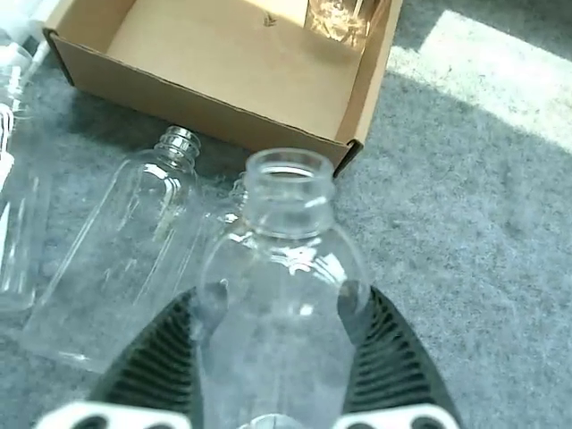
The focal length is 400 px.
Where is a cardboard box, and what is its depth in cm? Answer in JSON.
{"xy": [233, 71], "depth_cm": 23.7}
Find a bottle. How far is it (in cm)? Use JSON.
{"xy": [112, 283], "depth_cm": 18.8}
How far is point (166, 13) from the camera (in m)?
0.242
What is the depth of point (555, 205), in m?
0.248
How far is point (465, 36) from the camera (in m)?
0.283
